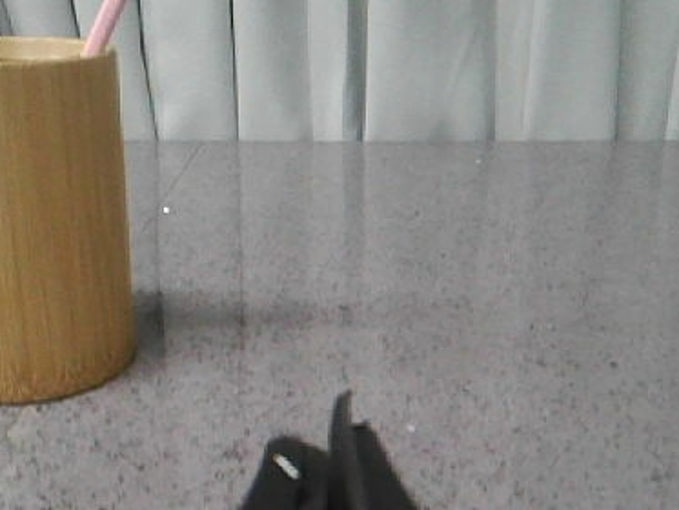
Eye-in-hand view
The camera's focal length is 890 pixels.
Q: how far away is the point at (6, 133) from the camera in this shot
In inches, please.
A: Close to 12.2 inches.
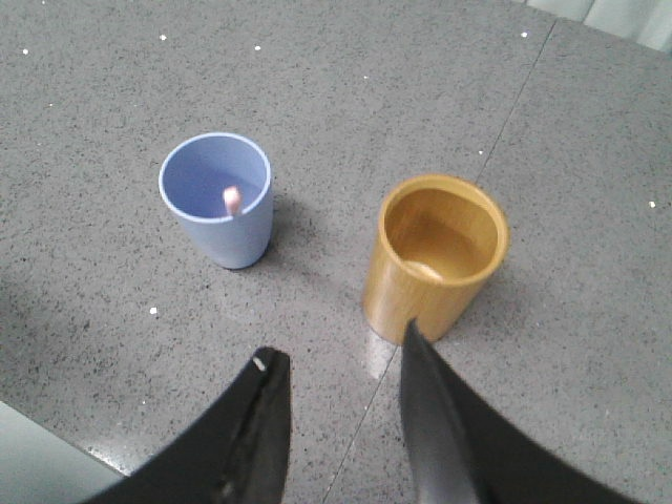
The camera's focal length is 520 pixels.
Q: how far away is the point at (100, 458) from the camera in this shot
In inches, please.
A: Close to 14.8 inches.
